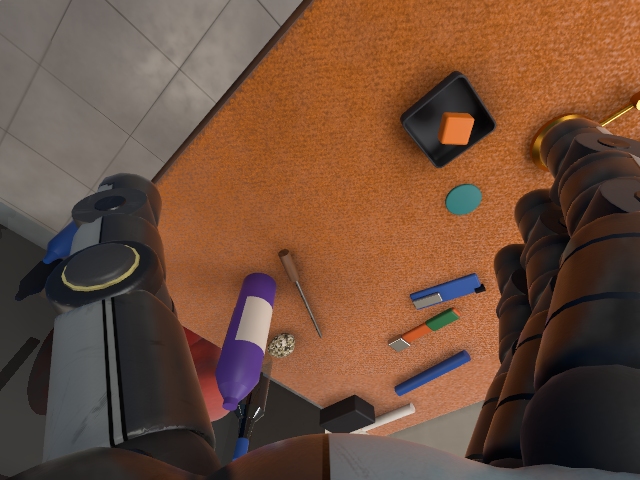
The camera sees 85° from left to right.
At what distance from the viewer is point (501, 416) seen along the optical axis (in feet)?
0.251

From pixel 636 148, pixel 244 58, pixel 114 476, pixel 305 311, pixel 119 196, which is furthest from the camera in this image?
pixel 244 58

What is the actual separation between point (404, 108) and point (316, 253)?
0.308 m

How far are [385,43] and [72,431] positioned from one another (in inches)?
20.34

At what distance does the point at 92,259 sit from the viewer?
0.315 feet

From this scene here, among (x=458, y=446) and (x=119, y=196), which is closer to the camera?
(x=119, y=196)

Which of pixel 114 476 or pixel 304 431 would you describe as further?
pixel 304 431

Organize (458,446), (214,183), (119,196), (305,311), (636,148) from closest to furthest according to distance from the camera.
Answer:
(636,148)
(119,196)
(214,183)
(305,311)
(458,446)

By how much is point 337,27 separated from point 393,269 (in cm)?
43.6

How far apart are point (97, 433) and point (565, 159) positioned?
0.147m

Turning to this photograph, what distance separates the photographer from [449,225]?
2.078 ft

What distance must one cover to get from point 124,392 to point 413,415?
3.732 ft

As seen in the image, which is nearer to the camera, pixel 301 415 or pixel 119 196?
pixel 119 196

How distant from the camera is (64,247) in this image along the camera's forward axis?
1421mm

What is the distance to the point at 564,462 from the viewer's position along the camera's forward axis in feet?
0.136

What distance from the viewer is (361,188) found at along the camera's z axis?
595mm

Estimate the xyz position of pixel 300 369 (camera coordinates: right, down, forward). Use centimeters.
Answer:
(-5.2, 34.2, 92.1)

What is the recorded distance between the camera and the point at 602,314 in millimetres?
53

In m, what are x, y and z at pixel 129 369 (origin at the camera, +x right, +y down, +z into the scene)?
(-0.040, 0.027, 0.072)

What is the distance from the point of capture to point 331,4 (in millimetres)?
441

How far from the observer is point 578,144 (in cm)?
11.1

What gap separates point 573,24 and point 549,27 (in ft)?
0.095

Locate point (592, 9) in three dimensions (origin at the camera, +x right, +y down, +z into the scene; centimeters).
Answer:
(34.0, -28.8, 43.4)
